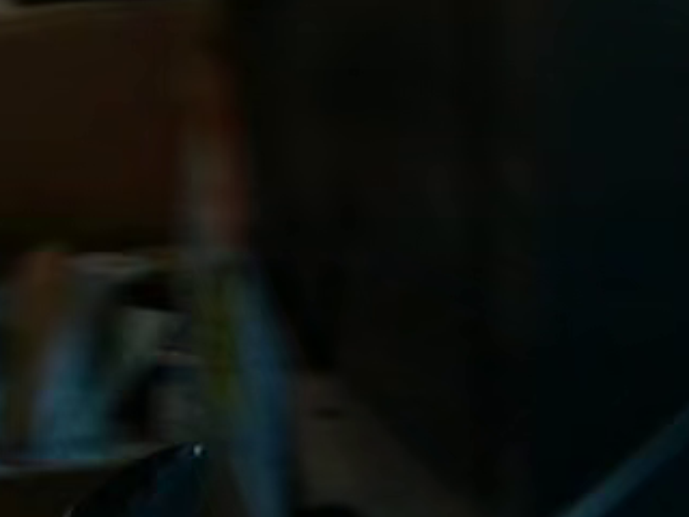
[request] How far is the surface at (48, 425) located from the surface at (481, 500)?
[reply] 56.5cm
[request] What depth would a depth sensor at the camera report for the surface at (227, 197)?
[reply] It's 42.3cm away.
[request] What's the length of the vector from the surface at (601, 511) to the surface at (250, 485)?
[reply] About 63.4cm apart.
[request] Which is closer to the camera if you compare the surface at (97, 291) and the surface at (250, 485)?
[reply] The surface at (250, 485) is closer.
